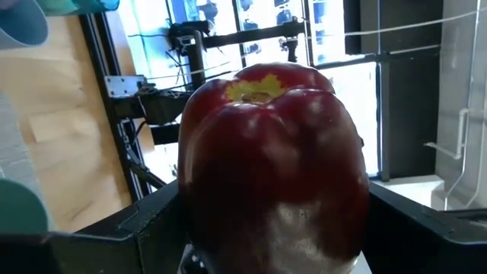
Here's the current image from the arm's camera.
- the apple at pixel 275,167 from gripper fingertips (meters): 0.04
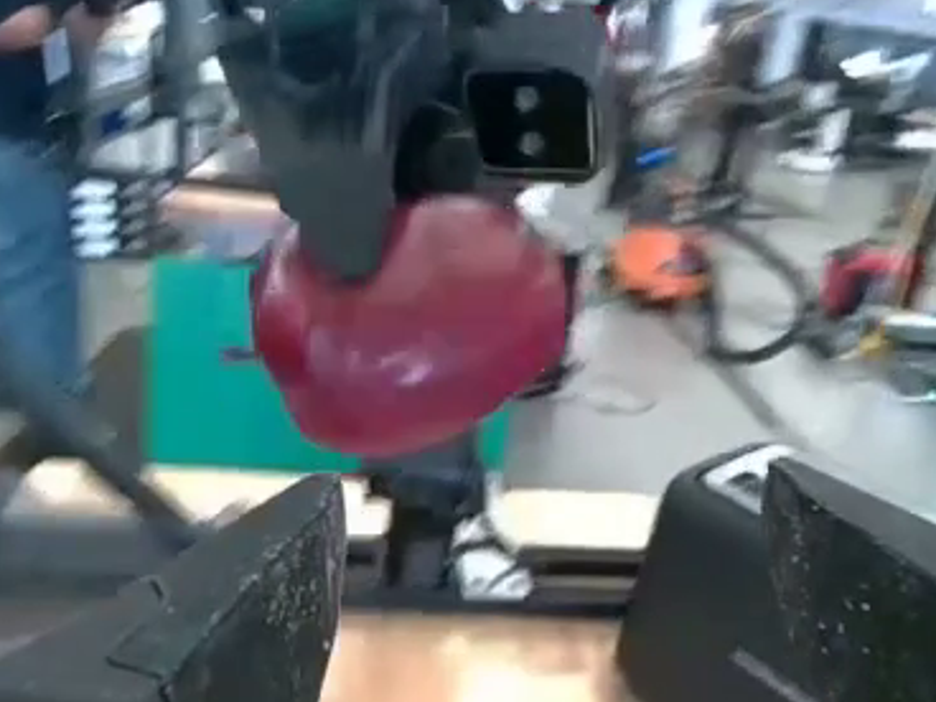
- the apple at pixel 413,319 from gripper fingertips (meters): 0.12
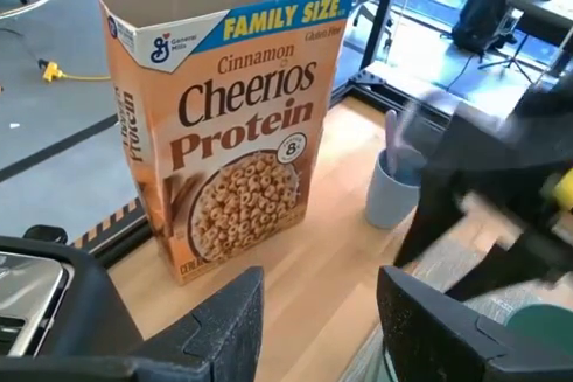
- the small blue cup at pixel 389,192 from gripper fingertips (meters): 0.40
